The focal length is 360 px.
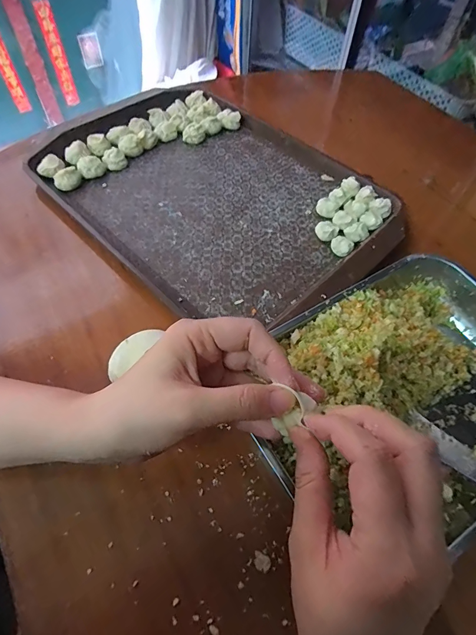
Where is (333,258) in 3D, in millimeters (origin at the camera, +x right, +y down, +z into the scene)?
(104, -64, 391)

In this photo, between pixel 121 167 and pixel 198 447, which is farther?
pixel 121 167

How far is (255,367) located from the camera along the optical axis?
0.24 metres

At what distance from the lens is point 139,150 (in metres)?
0.48

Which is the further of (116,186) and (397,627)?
(116,186)

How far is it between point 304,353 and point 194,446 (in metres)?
0.11

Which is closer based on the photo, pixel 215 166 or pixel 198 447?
pixel 198 447

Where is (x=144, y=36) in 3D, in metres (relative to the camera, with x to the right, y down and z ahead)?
(-0.356, -1.072, 1.358)

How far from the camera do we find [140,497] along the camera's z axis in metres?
0.26

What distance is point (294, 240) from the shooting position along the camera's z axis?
40.5 centimetres

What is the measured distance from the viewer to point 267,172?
18.62 inches

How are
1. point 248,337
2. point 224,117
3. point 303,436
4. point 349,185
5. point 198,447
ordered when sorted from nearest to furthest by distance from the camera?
point 303,436
point 248,337
point 198,447
point 349,185
point 224,117

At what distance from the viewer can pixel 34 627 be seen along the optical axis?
22.2 centimetres

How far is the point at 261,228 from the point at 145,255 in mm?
134

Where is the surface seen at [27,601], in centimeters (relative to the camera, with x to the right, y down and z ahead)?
(-13.5, 18.3, 22.9)

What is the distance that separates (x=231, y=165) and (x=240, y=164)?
1.3cm

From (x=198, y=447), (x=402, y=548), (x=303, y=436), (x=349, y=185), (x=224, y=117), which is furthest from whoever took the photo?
(x=224, y=117)

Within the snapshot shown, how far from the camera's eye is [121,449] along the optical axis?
0.20m

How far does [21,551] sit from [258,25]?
65.43 inches

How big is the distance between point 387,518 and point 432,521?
2.4 cm

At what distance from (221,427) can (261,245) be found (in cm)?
20.4

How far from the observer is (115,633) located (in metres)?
0.22

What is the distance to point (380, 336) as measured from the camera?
278mm
